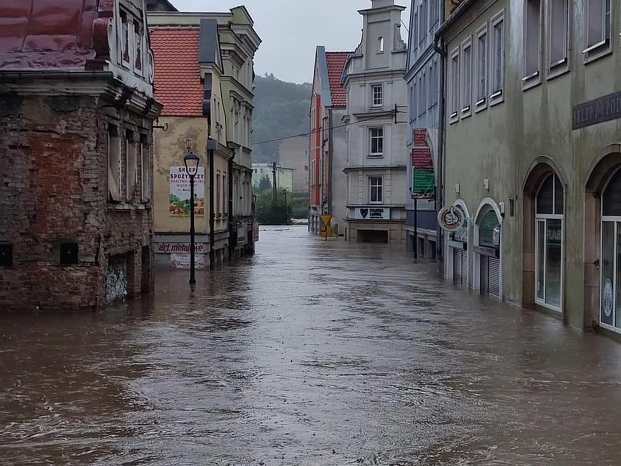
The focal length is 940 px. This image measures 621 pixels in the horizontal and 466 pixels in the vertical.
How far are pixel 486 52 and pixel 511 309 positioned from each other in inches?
291

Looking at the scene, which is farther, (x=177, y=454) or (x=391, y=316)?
(x=391, y=316)

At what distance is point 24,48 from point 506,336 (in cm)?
1164

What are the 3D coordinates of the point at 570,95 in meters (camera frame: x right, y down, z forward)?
(4.74, -2.52, 17.12)

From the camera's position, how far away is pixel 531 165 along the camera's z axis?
64.4 feet

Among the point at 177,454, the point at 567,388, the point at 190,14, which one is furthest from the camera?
the point at 190,14

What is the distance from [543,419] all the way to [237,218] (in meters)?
35.5

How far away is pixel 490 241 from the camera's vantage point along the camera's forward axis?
24245mm

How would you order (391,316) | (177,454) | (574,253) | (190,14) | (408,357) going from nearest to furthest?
(177,454) < (408,357) < (574,253) < (391,316) < (190,14)

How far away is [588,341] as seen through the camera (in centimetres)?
1525

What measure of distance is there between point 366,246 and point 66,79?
125 ft

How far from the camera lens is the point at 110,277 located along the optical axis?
844 inches

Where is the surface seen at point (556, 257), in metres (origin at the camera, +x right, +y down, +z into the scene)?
(4.91, 0.48, 18.72)

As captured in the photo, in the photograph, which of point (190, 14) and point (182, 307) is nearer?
point (182, 307)

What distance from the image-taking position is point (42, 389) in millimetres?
11567

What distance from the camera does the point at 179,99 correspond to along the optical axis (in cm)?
3480

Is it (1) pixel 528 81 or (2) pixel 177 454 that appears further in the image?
(1) pixel 528 81

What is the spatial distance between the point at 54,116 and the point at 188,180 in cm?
1409

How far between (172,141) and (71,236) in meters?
14.8

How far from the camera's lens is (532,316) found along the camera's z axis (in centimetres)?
1912

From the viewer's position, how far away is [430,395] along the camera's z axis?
11.1 m

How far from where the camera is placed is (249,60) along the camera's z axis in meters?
49.1

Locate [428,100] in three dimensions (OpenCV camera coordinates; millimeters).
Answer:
(5167, -5790, 41051)
